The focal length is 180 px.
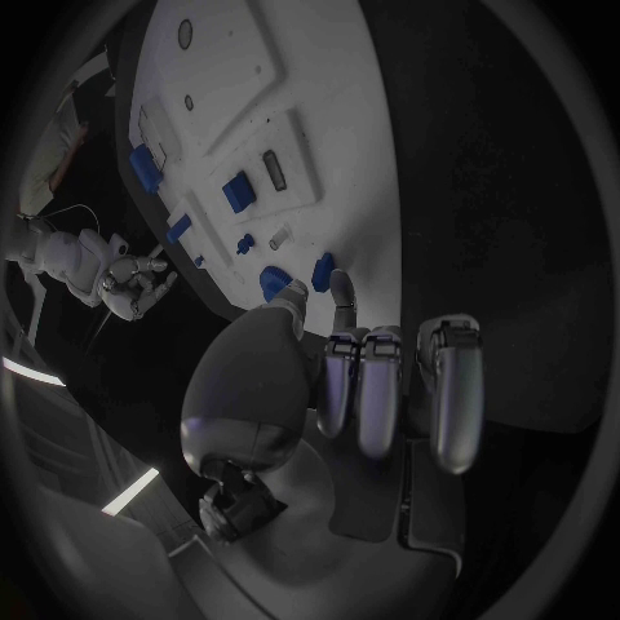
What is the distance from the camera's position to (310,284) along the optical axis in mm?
189

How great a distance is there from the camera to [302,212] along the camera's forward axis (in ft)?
0.427

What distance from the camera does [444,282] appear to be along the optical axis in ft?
0.351

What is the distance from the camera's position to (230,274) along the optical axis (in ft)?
0.948

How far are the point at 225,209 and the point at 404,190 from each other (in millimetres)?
169

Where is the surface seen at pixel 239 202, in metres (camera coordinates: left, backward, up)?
(0.057, -0.122, 0.069)

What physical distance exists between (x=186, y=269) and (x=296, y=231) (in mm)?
484

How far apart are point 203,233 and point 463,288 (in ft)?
0.966

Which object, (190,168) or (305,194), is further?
(190,168)

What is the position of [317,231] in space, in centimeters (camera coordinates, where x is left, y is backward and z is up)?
(-0.4, -13.6, 5.1)

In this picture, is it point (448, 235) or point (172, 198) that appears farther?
point (172, 198)

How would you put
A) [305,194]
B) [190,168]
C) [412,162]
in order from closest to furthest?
[412,162], [305,194], [190,168]

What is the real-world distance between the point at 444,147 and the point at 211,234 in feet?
0.849

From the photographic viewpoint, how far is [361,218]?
109 mm

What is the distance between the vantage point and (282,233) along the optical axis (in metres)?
0.152

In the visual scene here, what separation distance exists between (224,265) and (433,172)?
26.7 cm

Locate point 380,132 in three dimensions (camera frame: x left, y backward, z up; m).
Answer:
(-0.035, -0.068, 0.074)

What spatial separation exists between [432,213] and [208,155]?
0.193 m

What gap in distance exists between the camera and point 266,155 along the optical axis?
99 mm

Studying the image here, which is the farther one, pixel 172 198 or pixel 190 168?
pixel 172 198

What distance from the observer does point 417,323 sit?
14.5cm

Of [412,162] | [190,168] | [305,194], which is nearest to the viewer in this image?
[412,162]

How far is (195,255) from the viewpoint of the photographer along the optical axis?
0.279 meters
